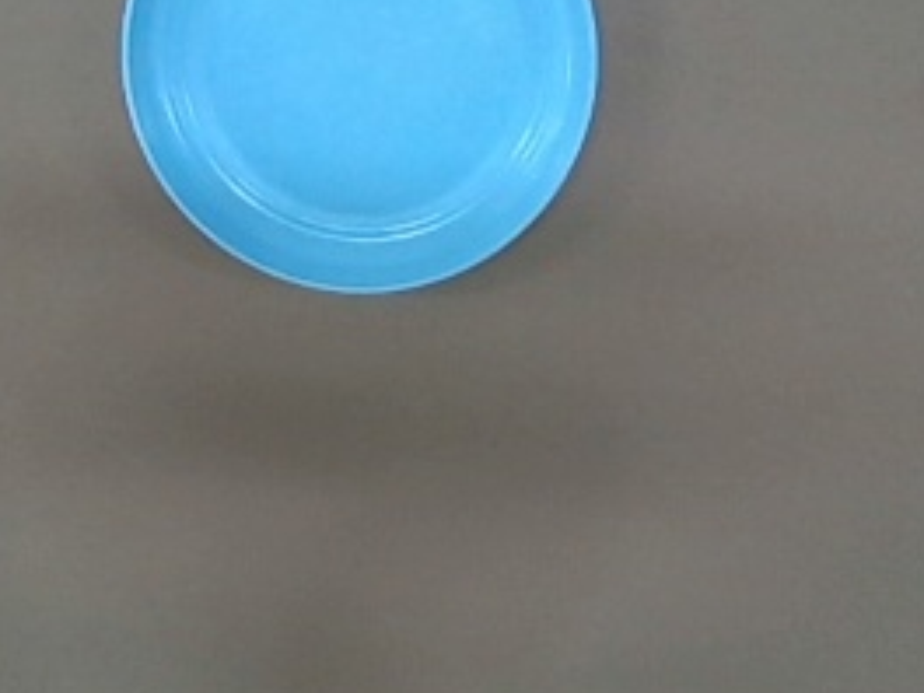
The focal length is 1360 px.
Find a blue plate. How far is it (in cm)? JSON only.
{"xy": [358, 36], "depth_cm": 58.1}
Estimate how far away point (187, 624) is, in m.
0.669
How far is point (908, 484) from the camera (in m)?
0.637
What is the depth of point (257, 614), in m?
0.666
